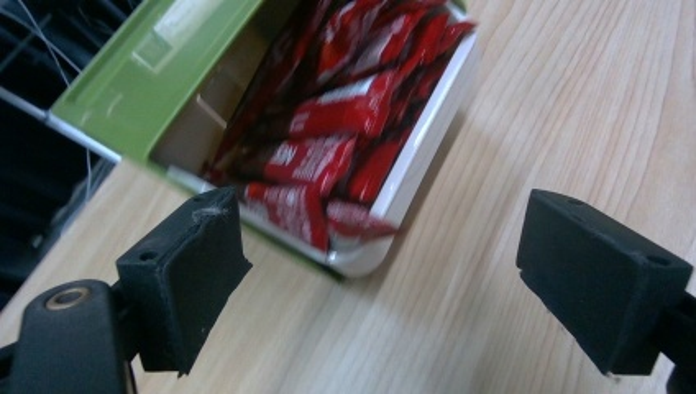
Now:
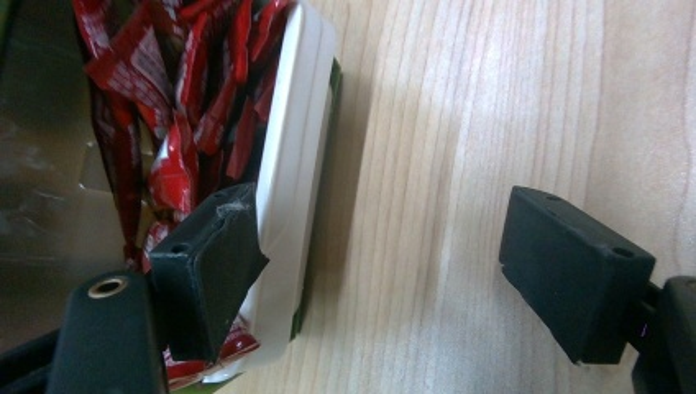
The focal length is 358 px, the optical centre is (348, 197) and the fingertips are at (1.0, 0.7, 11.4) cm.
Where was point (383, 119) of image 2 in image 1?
[469, 141]
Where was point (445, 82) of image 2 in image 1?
[530, 129]
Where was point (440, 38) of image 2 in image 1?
[533, 99]
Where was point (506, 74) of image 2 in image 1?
[580, 137]
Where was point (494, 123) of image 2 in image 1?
[563, 167]
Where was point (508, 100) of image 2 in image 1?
[577, 155]
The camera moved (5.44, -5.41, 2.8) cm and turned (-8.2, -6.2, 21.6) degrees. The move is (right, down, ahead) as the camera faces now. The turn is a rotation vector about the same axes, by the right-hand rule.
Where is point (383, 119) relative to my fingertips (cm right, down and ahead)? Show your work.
Match in image 1: (469, 141)
Lens distortion: small
With the camera's turn undone = (469, 141) rotated by (8.2, 6.2, -21.6) degrees = (477, 32)
Shift in x = 477 − 383 = 94 px
Pixels from centre = 477 − 348 = 129 px
Depth = (focal length × move right − pixels from centre × move ahead) ÷ shift = (358 × 5.44 − 129 × 2.8) ÷ 94 = (1947.52 − 361.2) ÷ 94 = 1586.32 ÷ 94 = 16.9 cm
Right of the camera = (x − centre x) × depth ÷ focal length = (383 − 348) × 16.9 ÷ 358 = 1.7 cm
Down from the camera = (y − centre y) × depth ÷ focal length = (119 − 197) × 16.9 ÷ 358 = -3.7 cm
Offset = (right, down, depth) − fingertips = (1.7, -3.7, 16.9) − (1.0, 0.7, 11.4) = (0.7, -4.4, 5.5) cm
Between the fingers? no
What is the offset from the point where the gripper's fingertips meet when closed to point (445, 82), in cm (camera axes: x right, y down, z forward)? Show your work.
Match in image 1: (530, 129)
Lens distortion: small
With the camera's turn undone = (530, 129) rotated by (8.2, 6.2, -21.6) degrees = (539, -10)
Shift in x = 539 − 445 = 94 px
Pixels from centre = 539 − 348 = 191 px
Depth = (focal length × move right − pixels from centre × move ahead) ÷ shift = (358 × 5.44 − 191 × 2.8) ÷ 94 = (1947.52 − 534.8) ÷ 94 = 1412.72 ÷ 94 = 15.0 cm
Right of the camera = (x − centre x) × depth ÷ focal length = (445 − 348) × 15.0 ÷ 358 = 4.1 cm
Down from the camera = (y − centre y) × depth ÷ focal length = (82 − 197) × 15.0 ÷ 358 = -4.8 cm
Offset = (right, down, depth) − fingertips = (4.1, -4.8, 15.0) − (1.0, 0.7, 11.4) = (3.1, -5.5, 3.6) cm
Between the fingers? no
